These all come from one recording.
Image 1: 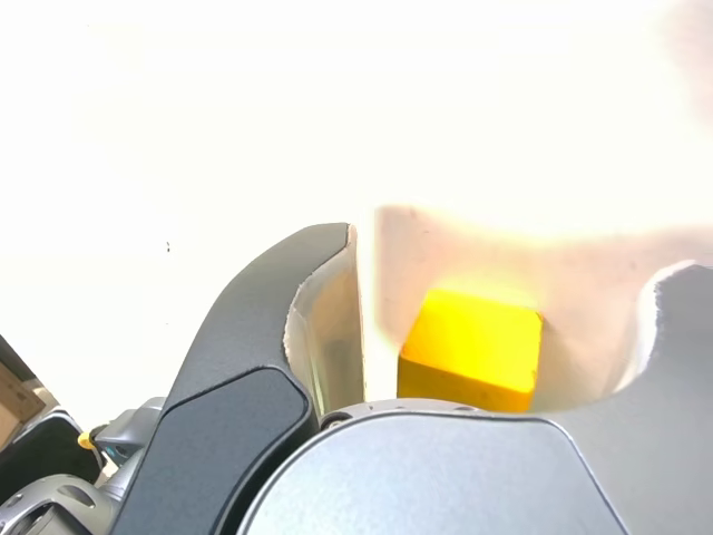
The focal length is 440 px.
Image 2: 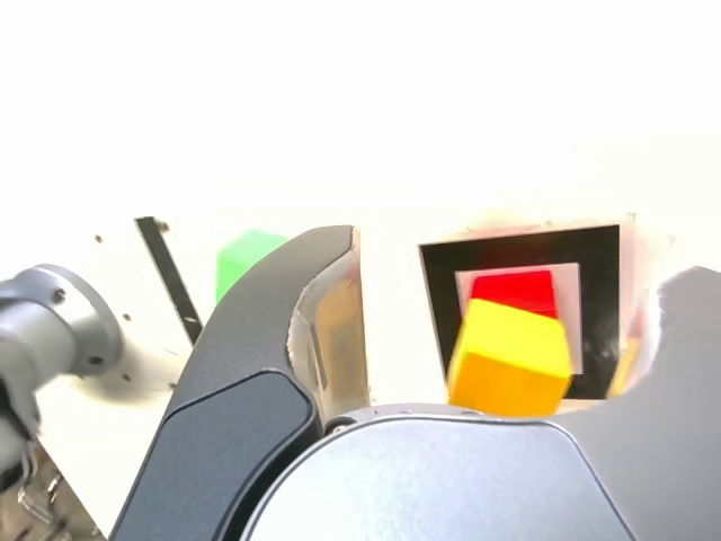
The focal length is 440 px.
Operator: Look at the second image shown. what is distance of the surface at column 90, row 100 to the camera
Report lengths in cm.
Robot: 26.6 cm
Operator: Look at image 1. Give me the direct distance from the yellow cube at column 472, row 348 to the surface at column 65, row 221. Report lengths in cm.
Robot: 23.2 cm
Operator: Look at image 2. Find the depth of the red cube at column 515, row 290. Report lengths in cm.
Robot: 21.7 cm
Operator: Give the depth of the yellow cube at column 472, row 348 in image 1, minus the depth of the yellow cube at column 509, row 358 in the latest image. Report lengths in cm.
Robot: -2.7 cm
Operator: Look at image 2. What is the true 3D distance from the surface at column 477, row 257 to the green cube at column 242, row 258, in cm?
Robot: 12.6 cm
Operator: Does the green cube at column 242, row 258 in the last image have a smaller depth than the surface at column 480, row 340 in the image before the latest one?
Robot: no
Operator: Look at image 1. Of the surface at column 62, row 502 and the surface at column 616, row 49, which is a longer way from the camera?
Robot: the surface at column 62, row 502
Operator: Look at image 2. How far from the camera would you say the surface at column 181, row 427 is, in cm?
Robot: 6.7 cm
